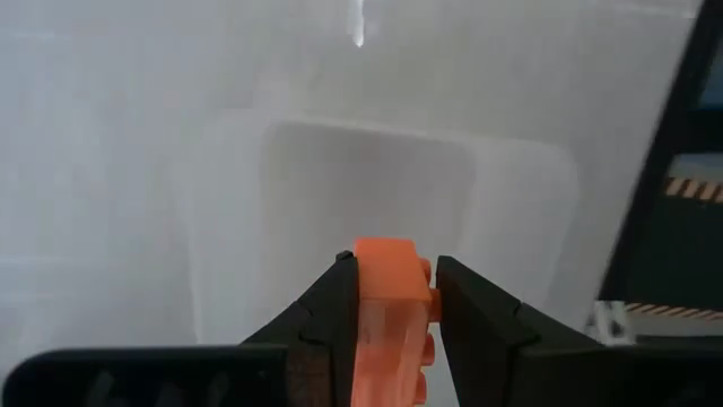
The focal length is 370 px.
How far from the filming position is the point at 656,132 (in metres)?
0.19

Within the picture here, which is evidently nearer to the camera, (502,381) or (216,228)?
(502,381)

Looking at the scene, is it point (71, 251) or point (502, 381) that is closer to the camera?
point (502, 381)

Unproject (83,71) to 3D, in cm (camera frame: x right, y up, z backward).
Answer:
(-11.8, 5.7, -15.2)

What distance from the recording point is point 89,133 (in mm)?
161

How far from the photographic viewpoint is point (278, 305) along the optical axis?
203 mm

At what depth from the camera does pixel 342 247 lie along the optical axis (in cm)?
19.4

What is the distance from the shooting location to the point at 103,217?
175 mm

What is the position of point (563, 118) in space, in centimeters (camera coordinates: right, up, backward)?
(9.9, 4.4, -18.2)

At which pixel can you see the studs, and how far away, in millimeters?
(427, 296), 91 millimeters

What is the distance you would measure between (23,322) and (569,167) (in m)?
0.30

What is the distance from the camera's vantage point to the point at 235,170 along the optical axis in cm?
17.3

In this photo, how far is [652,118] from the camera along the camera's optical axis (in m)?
0.19

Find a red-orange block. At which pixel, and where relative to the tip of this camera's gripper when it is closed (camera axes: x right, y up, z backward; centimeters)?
(388, 296), offset (-0.4, -0.3, 2.0)

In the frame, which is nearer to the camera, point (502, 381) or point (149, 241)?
point (502, 381)

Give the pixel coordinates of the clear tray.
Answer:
(373, 204)

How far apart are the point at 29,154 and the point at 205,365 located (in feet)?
0.62

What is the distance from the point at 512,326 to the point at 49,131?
0.646ft

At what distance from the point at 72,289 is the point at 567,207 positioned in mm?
266

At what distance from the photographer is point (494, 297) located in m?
0.08
